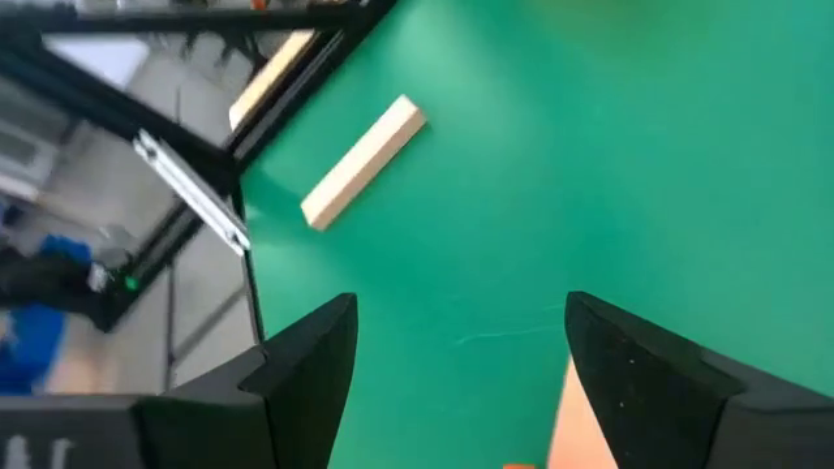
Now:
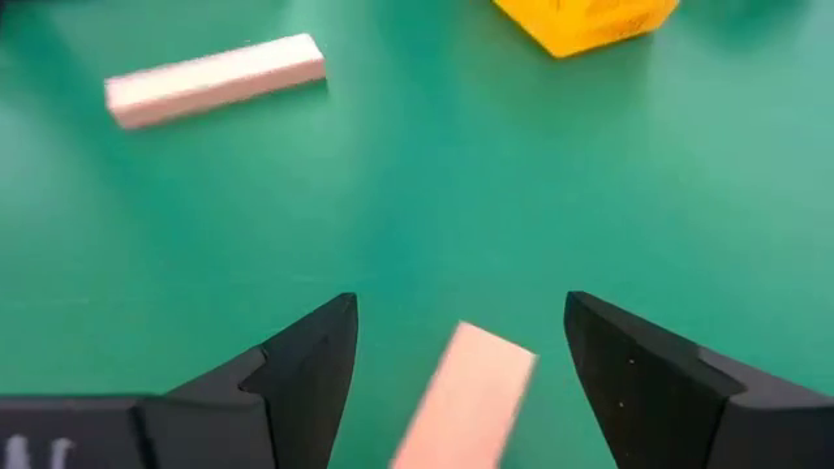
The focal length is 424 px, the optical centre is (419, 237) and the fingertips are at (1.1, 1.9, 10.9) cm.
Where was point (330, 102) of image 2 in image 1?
[438, 140]
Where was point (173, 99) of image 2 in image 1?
[338, 196]
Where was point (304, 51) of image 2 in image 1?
[403, 112]
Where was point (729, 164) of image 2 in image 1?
out of view
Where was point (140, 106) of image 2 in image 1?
[323, 212]
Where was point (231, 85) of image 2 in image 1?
[367, 166]
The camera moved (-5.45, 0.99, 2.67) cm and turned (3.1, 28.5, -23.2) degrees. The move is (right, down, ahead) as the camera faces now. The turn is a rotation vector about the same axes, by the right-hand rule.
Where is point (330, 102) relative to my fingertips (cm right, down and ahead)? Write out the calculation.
Same point in image 1: (438, 140)
Lens distortion: small
Corrected for the turn = (438, 140) rotated by (-3.1, -28.5, 23.2) degrees = (258, 128)
Disparity in x = 258 - 330 = -72 px
Pixels from centre = 258 - 419 = -161 px
Depth = (focal length * move right - pixels from centre * move ahead) / disparity = (424 * (-5.45) - (-161) * 2.67) / (-72) = (-2310.8 - (-429.87)) / (-72) = -1880.93 / (-72) = 26.1 cm
Right of the camera = (x - centre x) * depth / focal length = (330 - 419) * 26.1 / 424 = -5.5 cm
Down from the camera = (y - centre y) * depth / focal length = (102 - 237) * 26.1 / 424 = -8.3 cm
From the fingertips = (right, down, depth) - fingertips = (-5.5, -8.3, 26.1) - (1.1, 1.9, 10.9) = (-6.6, -10.2, 15.2) cm
If I closed now, would that point be between the fingertips? no
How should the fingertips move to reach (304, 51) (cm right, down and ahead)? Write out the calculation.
Same point in image 1: (403, 112)
Lens distortion: small
Corrected for the turn = (403, 112) rotated by (-3.1, -28.5, 23.2) degrees = (233, 81)
Disparity in x = 233 - 304 = -71 px
Pixels from centre = 233 - 419 = -186 px
Depth = (focal length * move right - pixels from centre * move ahead) / disparity = (424 * (-5.45) - (-186) * 2.67) / (-71) = (-2310.8 - (-496.62)) / (-71) = -1814.18 / (-71) = 25.6 cm
Right of the camera = (x - centre x) * depth / focal length = (304 - 419) * 25.6 / 424 = -6.9 cm
Down from the camera = (y - centre y) * depth / focal length = (51 - 237) * 25.6 / 424 = -11.2 cm
From the fingertips = (right, down, depth) - fingertips = (-6.9, -11.2, 25.6) - (1.1, 1.9, 10.9) = (-8.0, -13.1, 14.7) cm
If I closed now, would that point be between the fingertips? no
